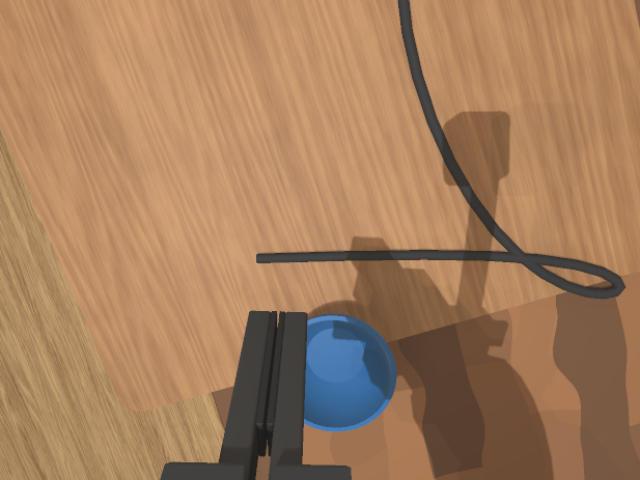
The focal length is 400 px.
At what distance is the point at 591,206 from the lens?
10.37 inches

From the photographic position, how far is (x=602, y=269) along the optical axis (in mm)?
262

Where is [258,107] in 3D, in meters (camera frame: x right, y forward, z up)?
(-0.041, 0.271, 0.088)

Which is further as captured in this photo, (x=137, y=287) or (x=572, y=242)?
(x=137, y=287)

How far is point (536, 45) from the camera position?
25.2cm

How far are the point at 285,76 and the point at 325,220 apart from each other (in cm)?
9.8

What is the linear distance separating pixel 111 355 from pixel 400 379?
0.720 ft

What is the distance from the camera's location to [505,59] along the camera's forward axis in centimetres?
25.5

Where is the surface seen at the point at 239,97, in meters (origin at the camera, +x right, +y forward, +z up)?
(-0.054, 0.271, 0.095)

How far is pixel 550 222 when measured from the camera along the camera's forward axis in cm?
26.7

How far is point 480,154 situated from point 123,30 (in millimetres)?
249

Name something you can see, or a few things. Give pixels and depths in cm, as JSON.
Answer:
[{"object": "bowl", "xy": [345, 373], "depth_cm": 28.9}]

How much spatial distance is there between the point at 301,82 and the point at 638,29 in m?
0.21

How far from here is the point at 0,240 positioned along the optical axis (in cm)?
108.6

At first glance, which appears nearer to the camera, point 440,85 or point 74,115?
point 440,85

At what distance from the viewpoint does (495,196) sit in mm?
267

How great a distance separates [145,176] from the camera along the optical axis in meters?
0.28
